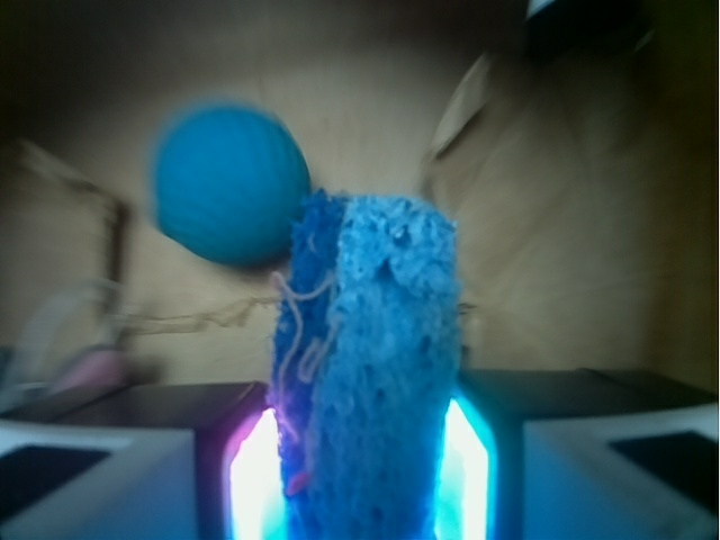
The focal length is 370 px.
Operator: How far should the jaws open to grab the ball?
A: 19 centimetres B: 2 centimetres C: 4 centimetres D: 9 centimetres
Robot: C: 4 centimetres
